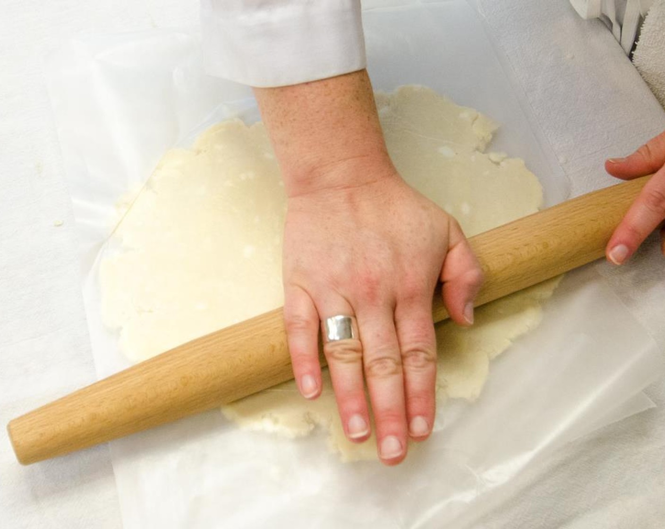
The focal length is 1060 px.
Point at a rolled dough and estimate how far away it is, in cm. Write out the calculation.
Position in the image: (239, 235)
Edge pixels: (99, 282), (539, 206)
Size in pixels = sqrt((539 - 99)**2 + (282 - 206)**2) = 447 px
Real size ~ 26.9 cm
Distance from the camera = focal length * real size / size in pixels = 1060 * 26.9 / 447 = 63.8 cm
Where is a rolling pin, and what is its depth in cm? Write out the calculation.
Position in the image: (268, 349)
Edge pixels: (12, 442), (645, 182)
Size in pixels = sqrt((645 - 12)**2 + (442 - 182)**2) = 684 px
Real size ~ 36.7 cm
Distance from the camera = focal length * real size / size in pixels = 1060 * 36.7 / 684 = 56.9 cm
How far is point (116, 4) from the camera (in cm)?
79.0
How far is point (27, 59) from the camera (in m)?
0.76
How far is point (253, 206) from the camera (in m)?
0.65
